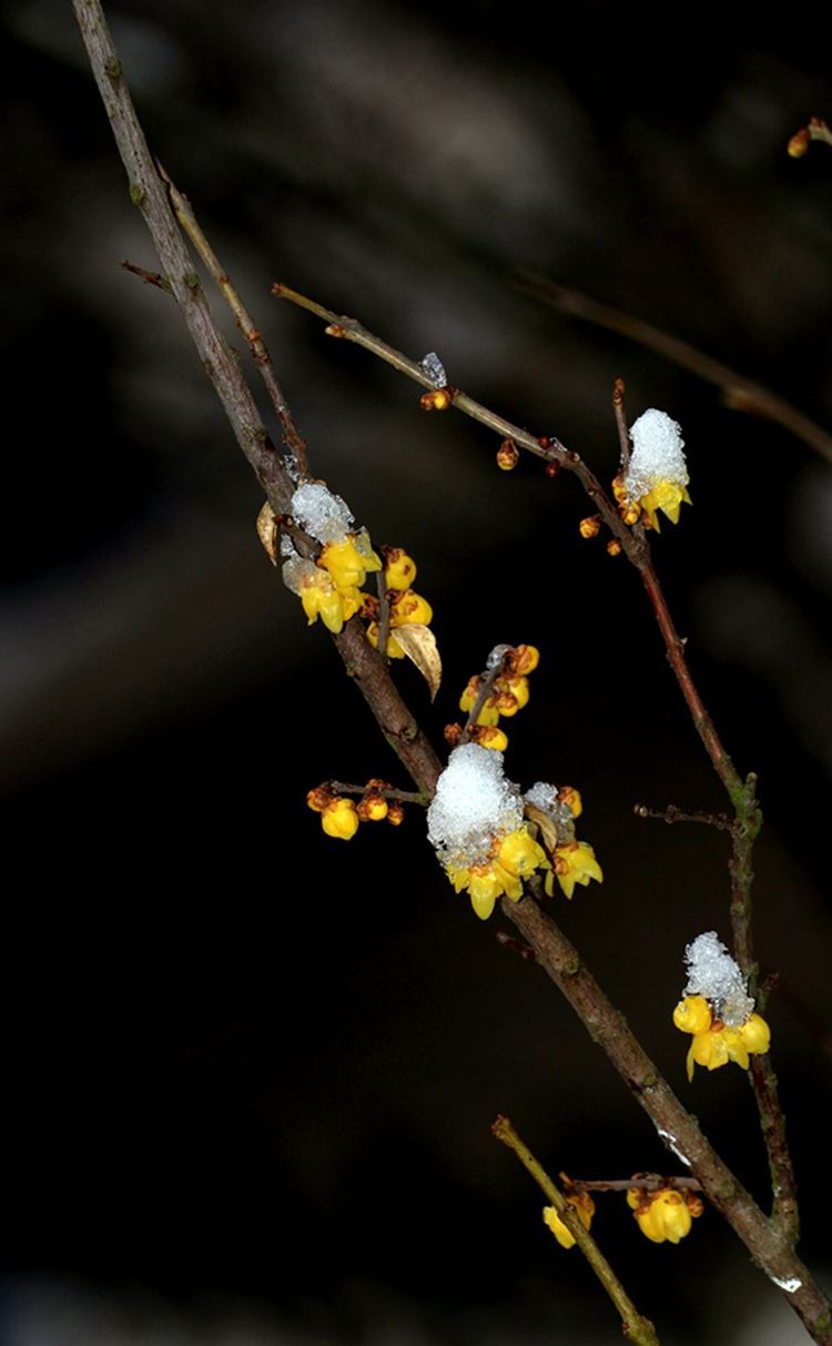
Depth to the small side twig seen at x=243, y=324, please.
~41 cm

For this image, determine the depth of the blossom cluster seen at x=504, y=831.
~43 cm

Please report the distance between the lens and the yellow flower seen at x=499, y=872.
~43 cm

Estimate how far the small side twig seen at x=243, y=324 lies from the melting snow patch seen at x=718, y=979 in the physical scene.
~19 cm

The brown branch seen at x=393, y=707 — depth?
~43 cm

